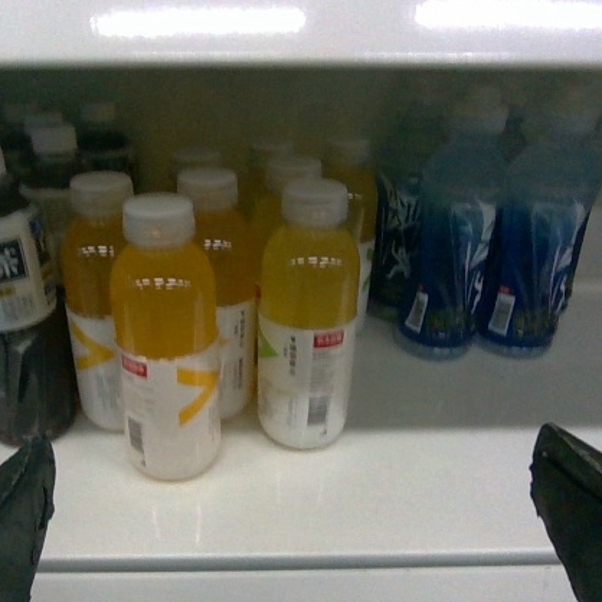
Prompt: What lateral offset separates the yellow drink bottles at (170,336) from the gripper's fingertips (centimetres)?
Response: left: 5.0

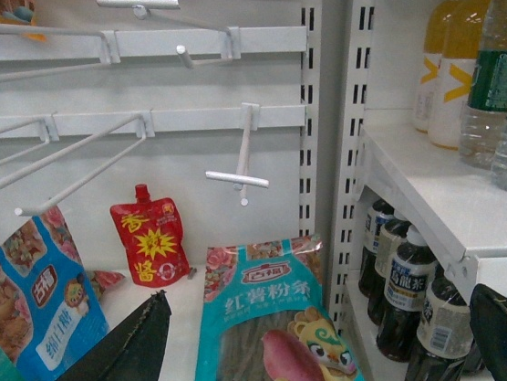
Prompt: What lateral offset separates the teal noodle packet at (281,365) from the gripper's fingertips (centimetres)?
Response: left: 1.1

